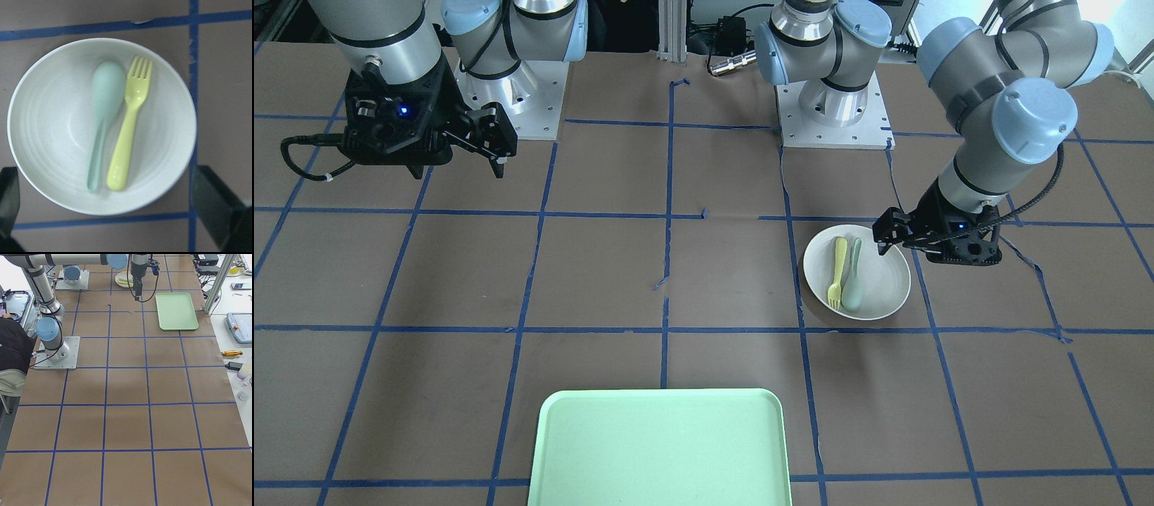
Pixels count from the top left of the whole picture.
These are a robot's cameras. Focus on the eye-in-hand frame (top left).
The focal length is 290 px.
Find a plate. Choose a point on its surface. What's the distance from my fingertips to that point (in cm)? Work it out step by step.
Where the fingertips would meet: at (105, 172), depth ≈ 15.9 cm
Plate: at (51, 134), depth ≈ 33.5 cm
Ahead = object depth − fingertip depth = 33.5 − 15.9 = 17.6 cm
Right of the fingertips ≈ -4.9 cm
Down from the fingertips ≈ -0.2 cm
Distance = √(ahead² + right² + down²) = √(17.6² + (-4.9)² + (-0.2)²) = 18.3 cm
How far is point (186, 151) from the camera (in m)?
0.317
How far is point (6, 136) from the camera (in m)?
0.340
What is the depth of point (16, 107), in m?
0.311
